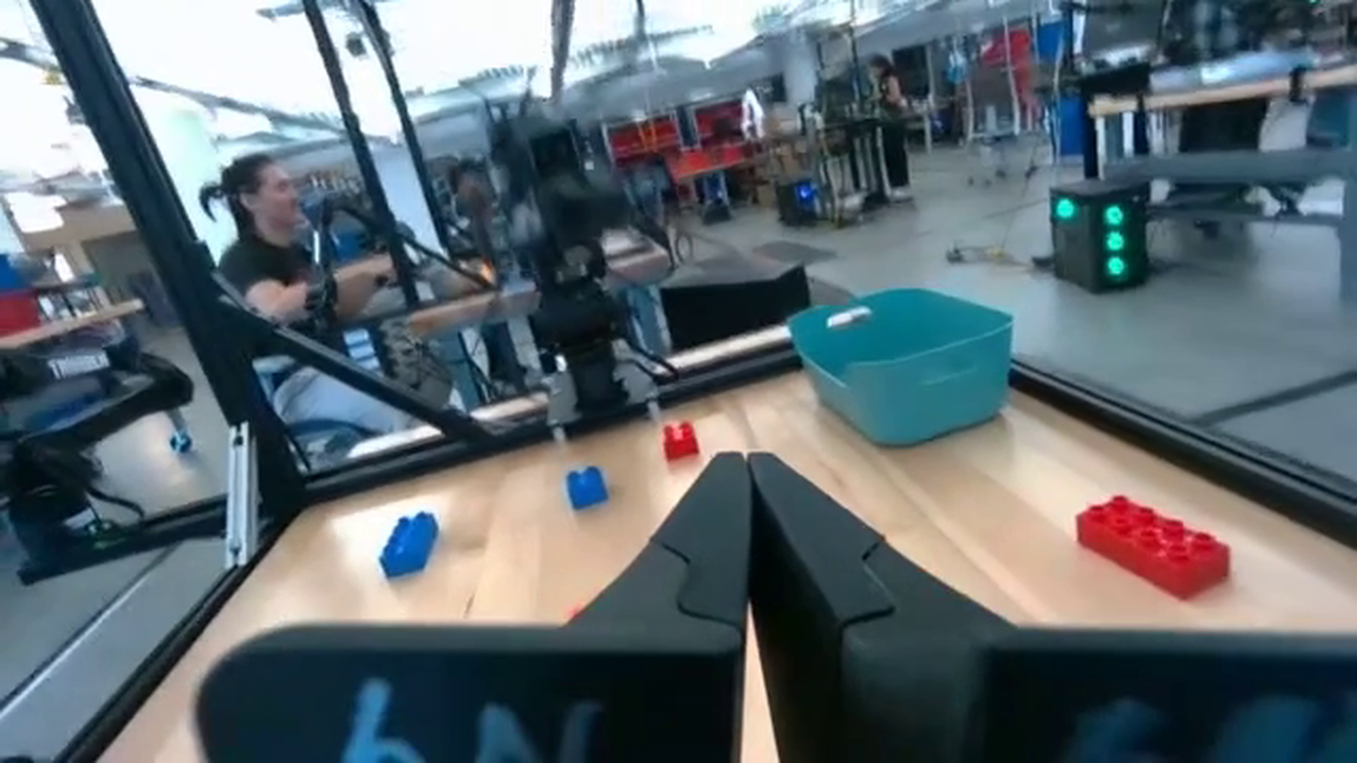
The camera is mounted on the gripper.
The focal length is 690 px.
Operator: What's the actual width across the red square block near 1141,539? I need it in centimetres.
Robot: 3.5 centimetres.
